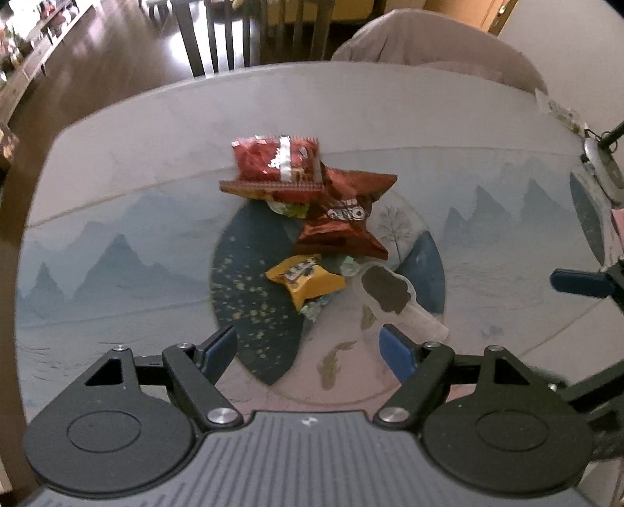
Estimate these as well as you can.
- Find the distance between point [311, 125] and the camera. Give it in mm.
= 343
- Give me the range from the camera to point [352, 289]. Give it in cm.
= 28.6
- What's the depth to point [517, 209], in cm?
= 33.5
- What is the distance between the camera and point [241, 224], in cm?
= 29.9
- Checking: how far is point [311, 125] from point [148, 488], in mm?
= 376
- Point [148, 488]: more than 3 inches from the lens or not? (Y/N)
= N
